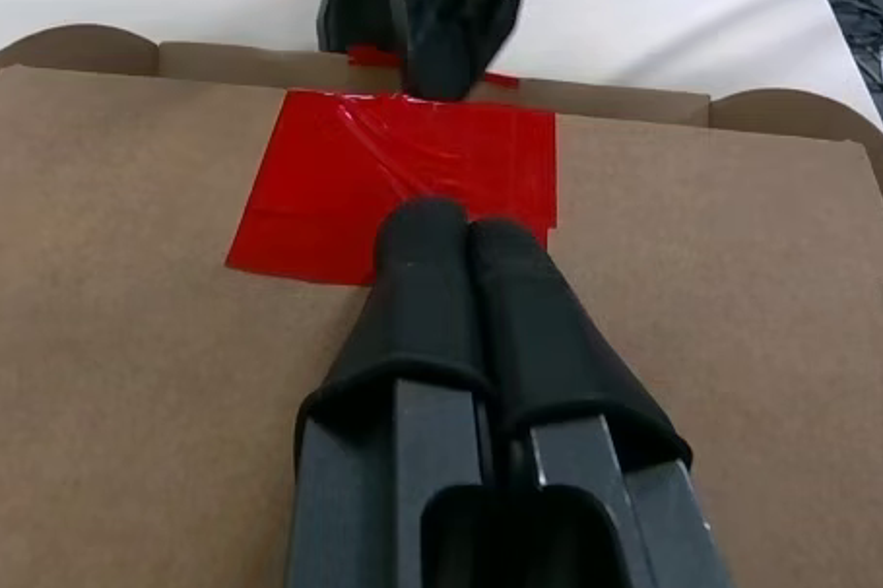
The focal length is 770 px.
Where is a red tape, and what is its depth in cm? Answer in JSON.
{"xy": [344, 158], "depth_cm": 12.4}
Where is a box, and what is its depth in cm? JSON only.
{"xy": [43, 404], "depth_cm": 9.4}
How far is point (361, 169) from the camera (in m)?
0.12
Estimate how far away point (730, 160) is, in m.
0.12
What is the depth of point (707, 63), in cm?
22.8
